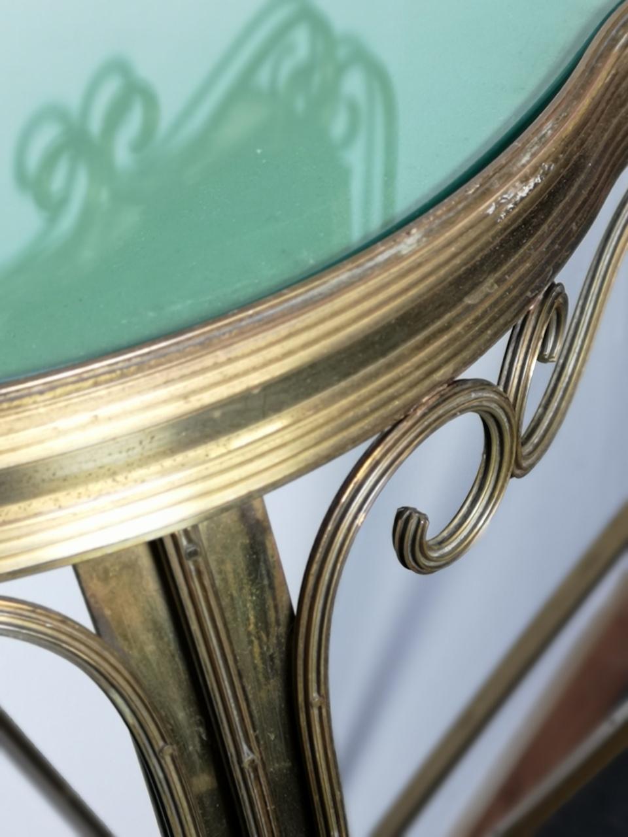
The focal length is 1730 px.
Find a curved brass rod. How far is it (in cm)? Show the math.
Pixel: (524, 361)
Edges: (513, 474), (551, 284)
Apparent size = √((551 − 513)² + (474 − 284)²) = 194 px
Real size ≈ 6.5 cm
Depth = focal length × real size ÷ apparent size = 1730 × 6.5 ÷ 194 = 58.0 cm
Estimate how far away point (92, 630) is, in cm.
52.5
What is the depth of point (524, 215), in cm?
53.0
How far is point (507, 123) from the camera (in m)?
0.540
